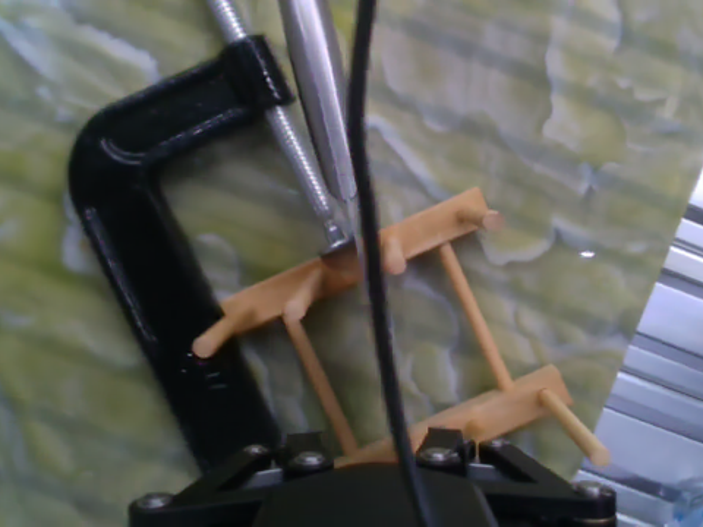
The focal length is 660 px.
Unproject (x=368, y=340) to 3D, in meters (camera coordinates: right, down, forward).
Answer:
(0.010, 0.045, 0.386)

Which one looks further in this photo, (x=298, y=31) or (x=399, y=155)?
(x=399, y=155)

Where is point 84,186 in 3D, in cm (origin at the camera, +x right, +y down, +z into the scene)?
(-14.5, -4.2, 36.9)

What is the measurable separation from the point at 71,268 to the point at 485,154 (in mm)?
246

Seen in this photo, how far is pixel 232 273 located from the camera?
0.385 m

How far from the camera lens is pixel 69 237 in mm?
386

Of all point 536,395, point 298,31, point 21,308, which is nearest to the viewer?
point 298,31

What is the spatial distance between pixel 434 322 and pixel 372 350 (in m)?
0.039

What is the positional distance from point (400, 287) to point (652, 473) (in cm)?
18.8

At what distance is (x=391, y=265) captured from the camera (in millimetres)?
357

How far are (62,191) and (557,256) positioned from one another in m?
0.285

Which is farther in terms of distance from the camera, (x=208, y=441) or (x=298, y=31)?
(x=208, y=441)

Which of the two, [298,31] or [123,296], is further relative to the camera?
[123,296]

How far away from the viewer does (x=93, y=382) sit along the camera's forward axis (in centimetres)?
39.2

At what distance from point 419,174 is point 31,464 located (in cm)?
28.0

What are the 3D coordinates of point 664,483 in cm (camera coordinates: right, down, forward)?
(18.7, 13.2, 39.0)

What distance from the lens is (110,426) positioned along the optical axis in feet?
1.290

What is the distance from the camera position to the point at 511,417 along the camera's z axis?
367 mm

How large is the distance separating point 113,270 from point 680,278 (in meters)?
0.324

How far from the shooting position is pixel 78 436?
394 mm

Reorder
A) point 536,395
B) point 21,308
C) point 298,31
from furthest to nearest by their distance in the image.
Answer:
point 21,308 → point 536,395 → point 298,31

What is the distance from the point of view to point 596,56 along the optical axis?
37.2cm

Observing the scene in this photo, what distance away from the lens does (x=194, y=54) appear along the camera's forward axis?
37.7 cm
